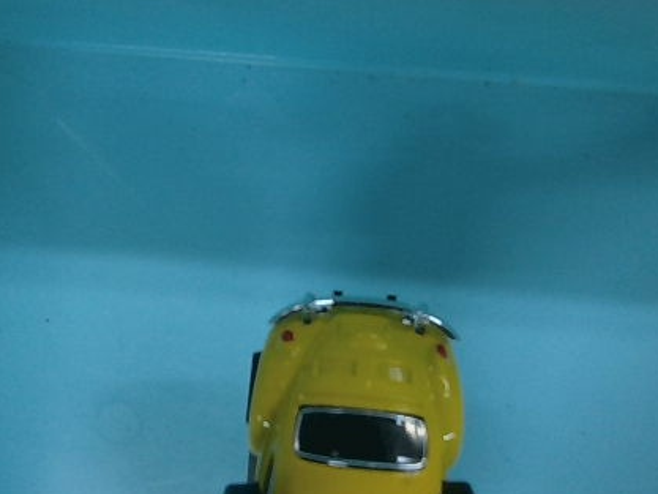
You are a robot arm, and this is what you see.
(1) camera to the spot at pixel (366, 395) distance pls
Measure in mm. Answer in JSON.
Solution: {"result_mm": 144}
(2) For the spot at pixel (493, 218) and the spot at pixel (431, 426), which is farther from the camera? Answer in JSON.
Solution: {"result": "spot at pixel (493, 218)"}
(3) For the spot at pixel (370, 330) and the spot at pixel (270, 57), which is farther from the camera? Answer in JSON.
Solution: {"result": "spot at pixel (270, 57)"}
